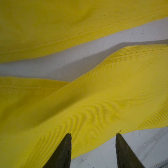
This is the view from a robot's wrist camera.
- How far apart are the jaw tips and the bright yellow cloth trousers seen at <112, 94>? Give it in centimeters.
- 8.7 centimeters
